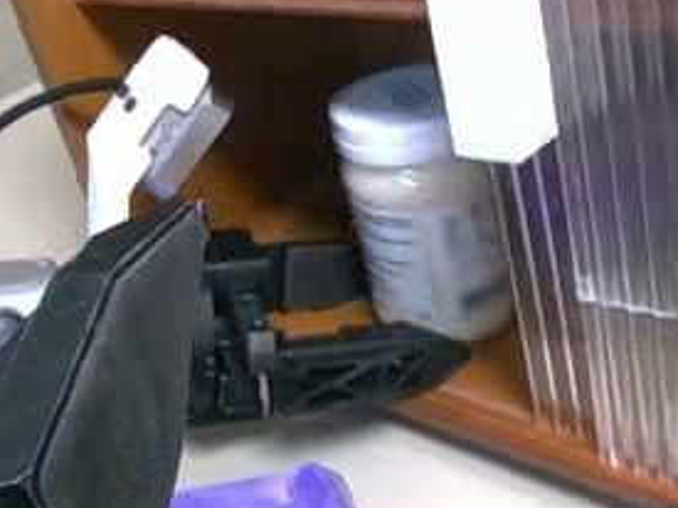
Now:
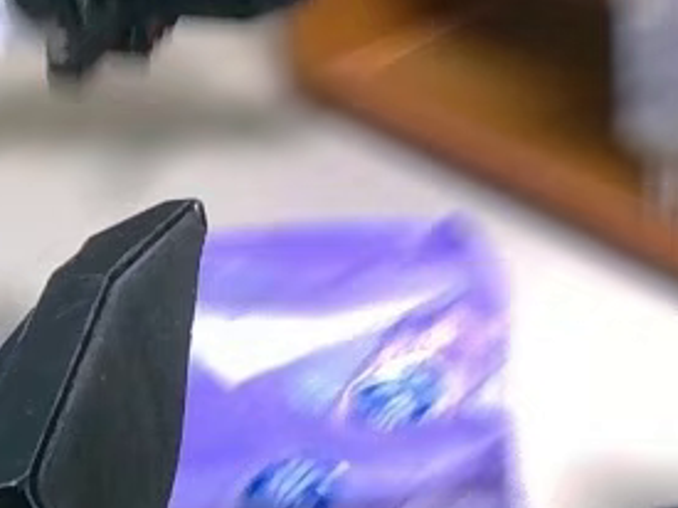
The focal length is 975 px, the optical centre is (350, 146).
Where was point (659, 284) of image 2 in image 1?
[552, 494]
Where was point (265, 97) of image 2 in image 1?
hidden
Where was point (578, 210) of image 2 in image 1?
[451, 420]
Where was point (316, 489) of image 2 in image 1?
out of view
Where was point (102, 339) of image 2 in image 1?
on the gripper
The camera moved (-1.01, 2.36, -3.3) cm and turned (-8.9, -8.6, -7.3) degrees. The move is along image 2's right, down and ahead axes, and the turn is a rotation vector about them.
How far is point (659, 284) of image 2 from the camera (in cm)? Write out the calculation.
Match in image 1: (552, 494)
Lens distortion: small
Corrected for the turn = (552, 494) rotated by (8.9, 8.6, 7.3) degrees = (661, 373)
Disparity in y = 373 - 284 = 89 px
Pixels from centre = 373 - 146 = 227 px
Depth = (focal length * move down - pixels from centre * move ahead) / disparity = (975 * 2.36 - 227 * (-3.3)) / 89 = (2301 - (-749.1)) / 89 = 3050.1 / 89 = 34.3 cm
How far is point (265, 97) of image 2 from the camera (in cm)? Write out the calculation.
Match in image 1: hidden, so can't triangulate
Depth by eye ≈ 50.5 cm
